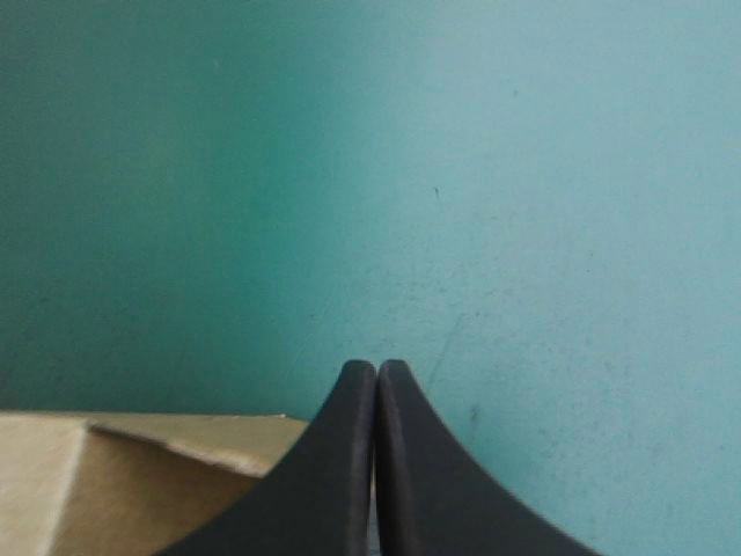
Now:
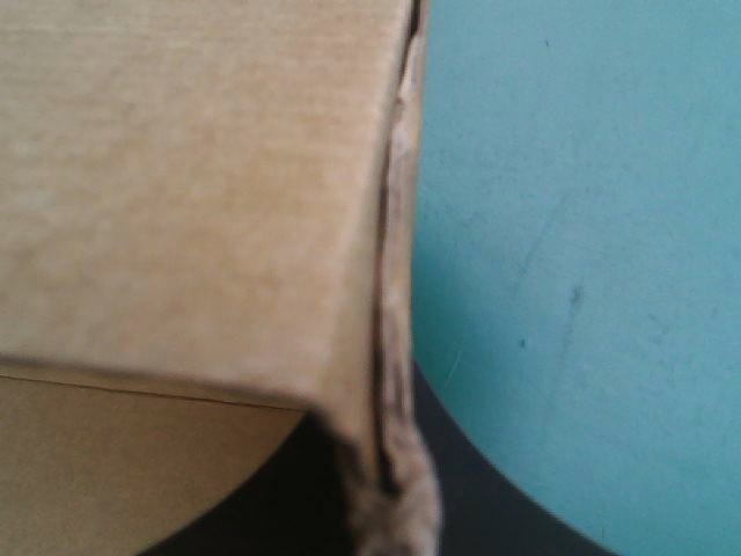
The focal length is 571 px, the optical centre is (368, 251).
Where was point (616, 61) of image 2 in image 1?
[494, 204]
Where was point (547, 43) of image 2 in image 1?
[436, 190]
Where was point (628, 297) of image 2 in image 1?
[519, 412]
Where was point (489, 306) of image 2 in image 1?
hidden
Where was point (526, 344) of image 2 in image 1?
hidden
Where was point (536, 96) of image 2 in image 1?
[430, 235]
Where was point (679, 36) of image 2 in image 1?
[544, 181]
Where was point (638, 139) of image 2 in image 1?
[517, 269]
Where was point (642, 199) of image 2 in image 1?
[524, 322]
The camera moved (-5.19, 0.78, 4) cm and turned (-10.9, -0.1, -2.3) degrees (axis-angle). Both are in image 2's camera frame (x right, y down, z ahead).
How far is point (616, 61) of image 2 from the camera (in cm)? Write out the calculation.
In image 1: (494, 204)
Lens distortion: small
Corrected for the turn = (494, 204) rotated by (10.9, 0.1, 2.3) degrees = (503, 97)
Parallax in x = 503 - 616 = -113 px
Pixels from centre = 503 - 368 = 135 px
Depth = (focal length * move right - pixels from centre * move ahead) / parallax = (571 * (-5.19) - 135 * 4) / (-113) = (-2963.49 - 540) / (-113) = -3503.49 / (-113) = 31.0 cm
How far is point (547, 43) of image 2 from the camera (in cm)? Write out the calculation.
In image 1: (436, 190)
Lens distortion: small
Corrected for the turn = (436, 190) rotated by (10.9, 0.1, 2.3) degrees = (444, 79)
Parallax in x = 444 - 547 = -103 px
Pixels from centre = 444 - 368 = 76 px
Depth = (focal length * move right - pixels from centre * move ahead) / parallax = (571 * (-5.19) - 76 * 4) / (-103) = (-2963.49 - 304) / (-103) = -3267.49 / (-103) = 31.7 cm
